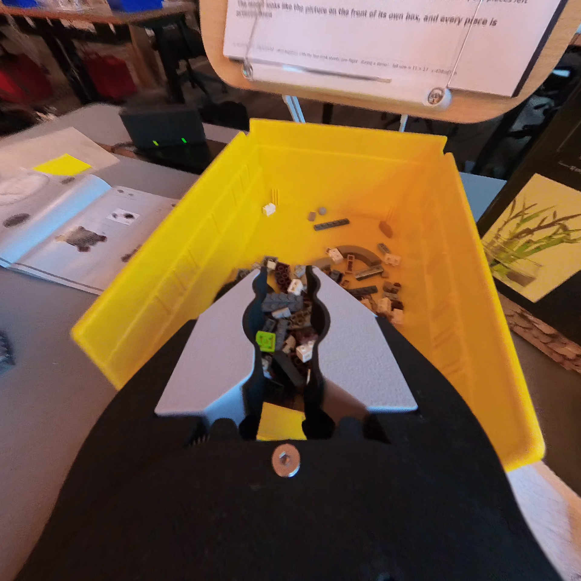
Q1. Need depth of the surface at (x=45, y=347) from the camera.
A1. Maybe 22.7 cm.

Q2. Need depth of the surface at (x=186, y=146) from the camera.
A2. Maybe 45.8 cm.

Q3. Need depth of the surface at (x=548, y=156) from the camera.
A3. Maybe 16.8 cm.

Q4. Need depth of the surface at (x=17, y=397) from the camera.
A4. Maybe 20.1 cm.

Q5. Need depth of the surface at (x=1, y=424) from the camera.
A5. Maybe 18.9 cm.

